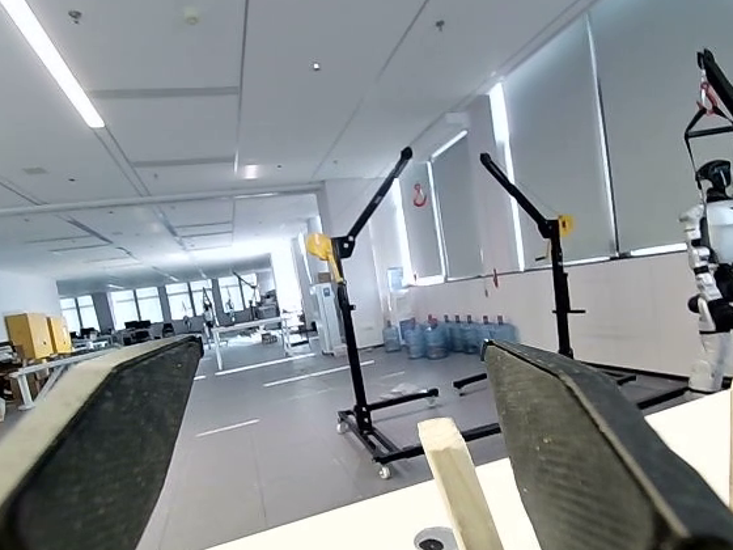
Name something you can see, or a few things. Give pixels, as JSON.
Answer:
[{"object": "standing leg", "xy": [465, 523]}]

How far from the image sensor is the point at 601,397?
0.204ft

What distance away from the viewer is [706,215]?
180.5 centimetres

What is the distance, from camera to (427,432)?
0.213 metres

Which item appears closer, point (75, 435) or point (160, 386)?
point (75, 435)

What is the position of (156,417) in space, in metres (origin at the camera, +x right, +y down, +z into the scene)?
(-0.041, 0.028, 0.075)

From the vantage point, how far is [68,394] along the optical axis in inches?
2.28

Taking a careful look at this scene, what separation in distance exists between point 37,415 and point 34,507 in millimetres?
13

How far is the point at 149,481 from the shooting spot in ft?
0.237

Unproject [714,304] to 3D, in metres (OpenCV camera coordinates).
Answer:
(1.503, 0.133, 1.779)

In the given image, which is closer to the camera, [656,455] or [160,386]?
[656,455]

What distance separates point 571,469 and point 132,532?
0.256 ft

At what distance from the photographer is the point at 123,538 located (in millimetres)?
64

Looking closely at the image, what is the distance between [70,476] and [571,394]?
0.078 metres

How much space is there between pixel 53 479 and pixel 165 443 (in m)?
0.028

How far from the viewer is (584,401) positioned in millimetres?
62

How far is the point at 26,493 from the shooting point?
47mm
